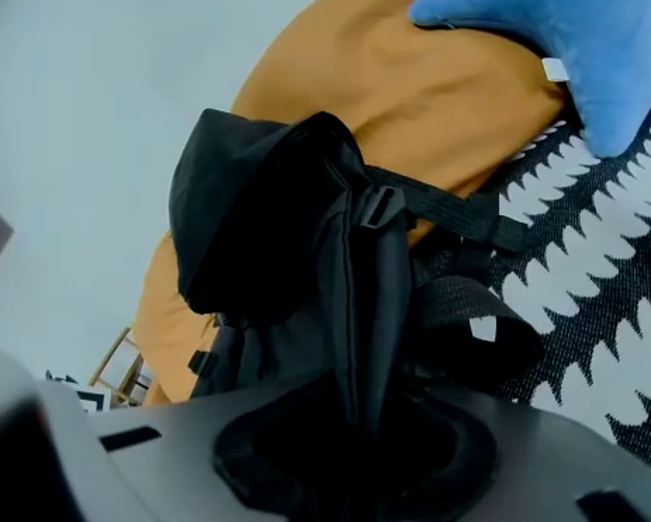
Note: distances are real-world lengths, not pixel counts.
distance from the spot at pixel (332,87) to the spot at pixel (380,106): 6 cm.
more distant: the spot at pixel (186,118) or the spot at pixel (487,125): The spot at pixel (186,118).
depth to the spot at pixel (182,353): 47 cm.
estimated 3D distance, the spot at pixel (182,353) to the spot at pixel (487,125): 71 cm.
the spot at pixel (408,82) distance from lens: 17 cm.
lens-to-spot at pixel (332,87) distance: 20 cm.
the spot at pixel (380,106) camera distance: 19 cm.
